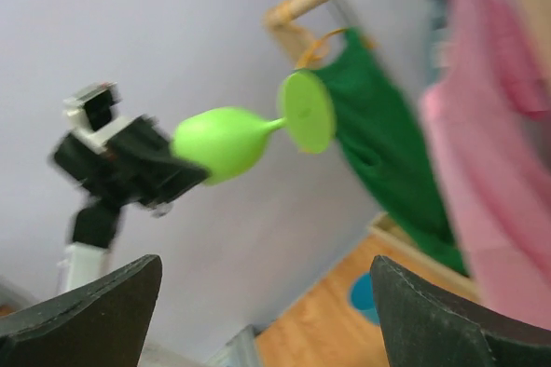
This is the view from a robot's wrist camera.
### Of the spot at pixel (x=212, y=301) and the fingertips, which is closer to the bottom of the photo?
the spot at pixel (x=212, y=301)

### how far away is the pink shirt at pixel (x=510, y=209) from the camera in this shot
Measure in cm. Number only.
35

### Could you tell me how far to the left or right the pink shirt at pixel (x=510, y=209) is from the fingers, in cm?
right 23

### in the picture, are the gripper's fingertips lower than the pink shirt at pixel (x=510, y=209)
yes

